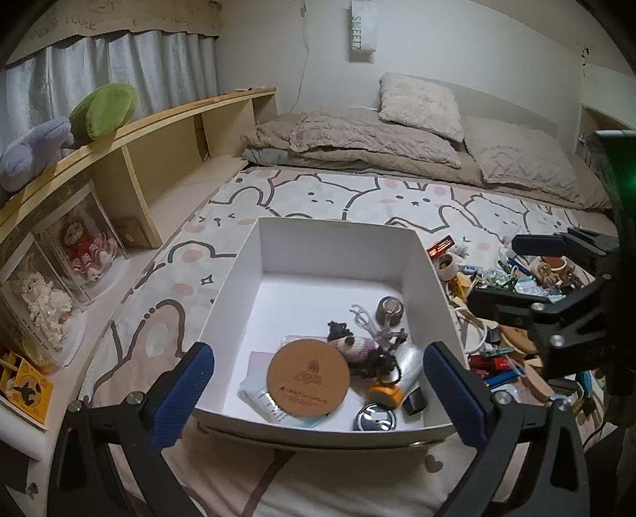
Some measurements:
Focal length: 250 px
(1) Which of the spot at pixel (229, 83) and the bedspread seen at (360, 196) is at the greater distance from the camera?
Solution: The spot at pixel (229, 83)
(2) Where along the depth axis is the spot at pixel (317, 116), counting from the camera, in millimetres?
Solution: 880mm
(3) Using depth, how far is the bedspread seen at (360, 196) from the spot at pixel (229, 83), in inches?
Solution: 41.5in
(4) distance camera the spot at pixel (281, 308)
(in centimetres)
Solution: 39.2cm
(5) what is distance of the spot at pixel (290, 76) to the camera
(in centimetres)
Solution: 104.1cm
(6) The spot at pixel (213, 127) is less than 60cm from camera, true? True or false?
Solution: False
